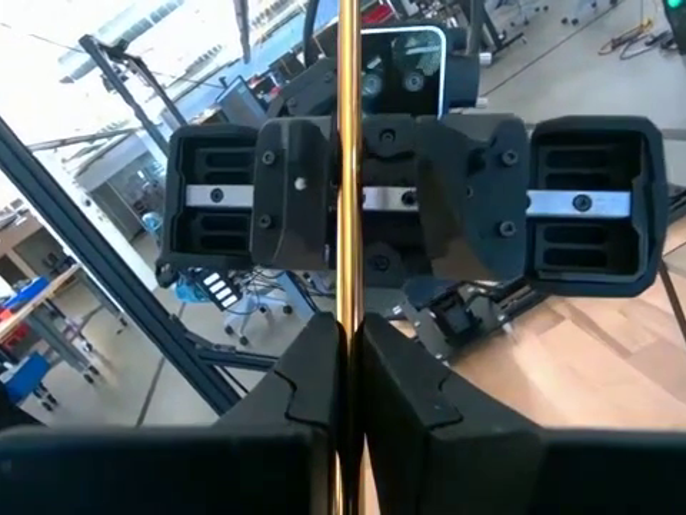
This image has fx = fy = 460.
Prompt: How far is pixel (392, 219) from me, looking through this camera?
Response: It's roughly 19 cm from the lens.

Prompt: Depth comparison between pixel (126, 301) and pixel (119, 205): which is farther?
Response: It would be pixel (119, 205).

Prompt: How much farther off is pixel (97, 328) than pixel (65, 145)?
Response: Estimated 69 cm.

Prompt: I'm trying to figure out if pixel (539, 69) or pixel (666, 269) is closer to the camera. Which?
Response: Pixel (666, 269) is closer to the camera.

